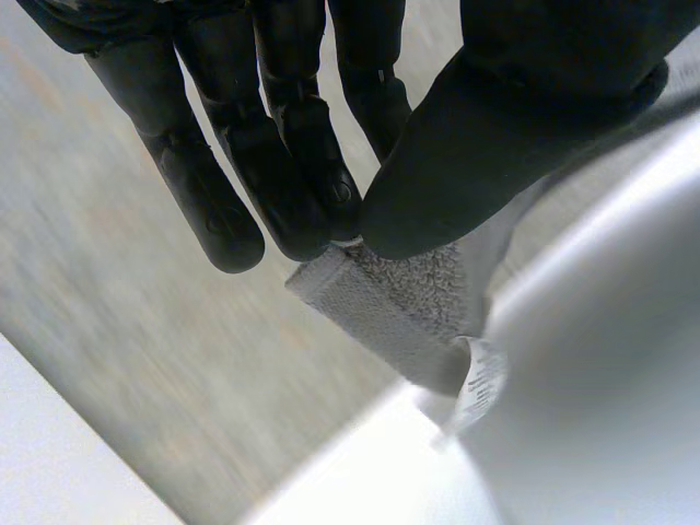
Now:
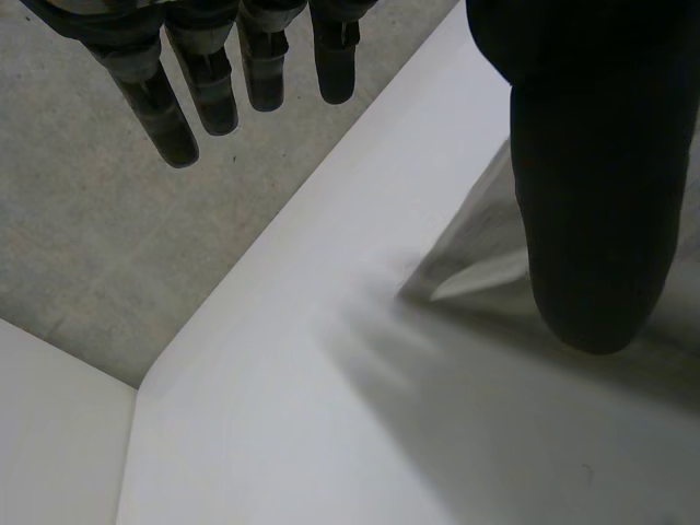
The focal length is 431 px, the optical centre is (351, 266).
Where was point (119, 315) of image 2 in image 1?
[220, 462]
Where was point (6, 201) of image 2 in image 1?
[152, 330]
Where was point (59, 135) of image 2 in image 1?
[216, 274]
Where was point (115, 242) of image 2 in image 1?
[237, 384]
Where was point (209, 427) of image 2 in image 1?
out of view
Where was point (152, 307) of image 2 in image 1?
[254, 460]
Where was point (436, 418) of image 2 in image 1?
out of view
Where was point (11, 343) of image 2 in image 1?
[114, 481]
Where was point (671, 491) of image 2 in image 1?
out of view
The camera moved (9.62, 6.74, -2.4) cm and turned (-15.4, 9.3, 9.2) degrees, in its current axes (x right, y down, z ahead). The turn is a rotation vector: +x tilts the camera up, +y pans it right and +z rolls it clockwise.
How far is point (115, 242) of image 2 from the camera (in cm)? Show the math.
In image 1: (237, 384)
Lens distortion: small
Without the rotation = (237, 384) rotated by (15.4, -9.3, -9.2) degrees = (177, 291)
Disparity in x = 177 - 115 = 62 px
Pixels from centre = 177 - 351 = -174 px
Depth = (focal length * move right - pixels from centre * move ahead) / disparity = (431 * 9.62 - (-174) * (-2.4)) / 62 = (4146.22 - 417.6) / 62 = 3728.62 / 62 = 60.1 cm
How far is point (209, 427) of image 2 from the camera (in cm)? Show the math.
In image 1: out of view, so can't triangulate
Estimated depth ≈ 36.4 cm
